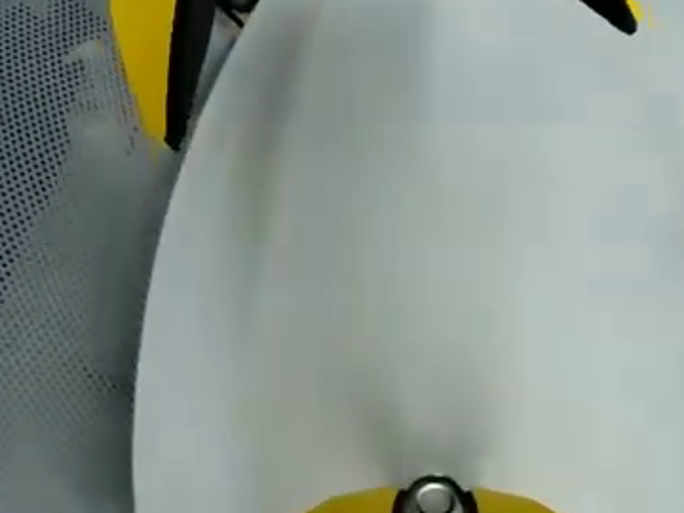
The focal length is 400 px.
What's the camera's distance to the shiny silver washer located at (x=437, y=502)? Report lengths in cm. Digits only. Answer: 11
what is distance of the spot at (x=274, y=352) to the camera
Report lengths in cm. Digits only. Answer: 14
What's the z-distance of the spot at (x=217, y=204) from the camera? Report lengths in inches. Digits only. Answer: 7
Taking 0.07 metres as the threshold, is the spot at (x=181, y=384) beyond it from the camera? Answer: Yes
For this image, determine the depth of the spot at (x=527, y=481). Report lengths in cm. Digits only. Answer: 11
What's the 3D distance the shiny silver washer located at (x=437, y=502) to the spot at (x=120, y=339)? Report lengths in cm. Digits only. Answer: 15
